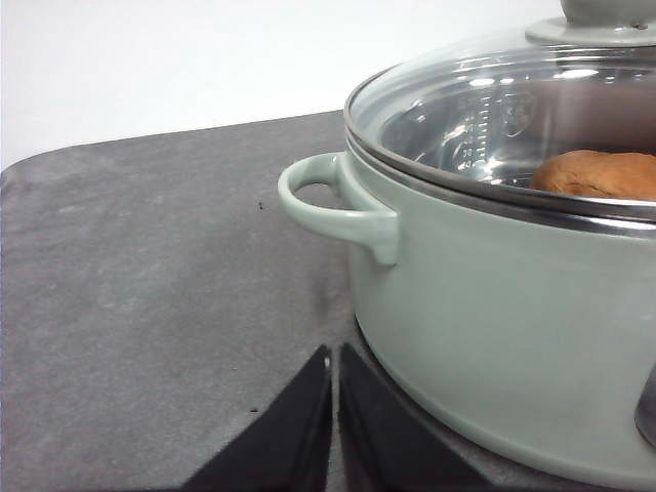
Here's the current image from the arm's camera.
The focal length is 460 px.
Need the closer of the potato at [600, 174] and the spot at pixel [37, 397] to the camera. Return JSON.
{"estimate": "potato at [600, 174]"}
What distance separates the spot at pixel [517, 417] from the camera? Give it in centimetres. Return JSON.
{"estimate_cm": 18.0}
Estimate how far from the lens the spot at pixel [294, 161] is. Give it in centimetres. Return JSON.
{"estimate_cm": 57.2}
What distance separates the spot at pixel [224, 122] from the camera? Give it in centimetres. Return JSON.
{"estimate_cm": 70.9}
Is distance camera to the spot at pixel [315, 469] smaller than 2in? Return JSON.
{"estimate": false}
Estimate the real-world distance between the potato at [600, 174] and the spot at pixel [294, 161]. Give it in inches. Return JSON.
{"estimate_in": 15.5}
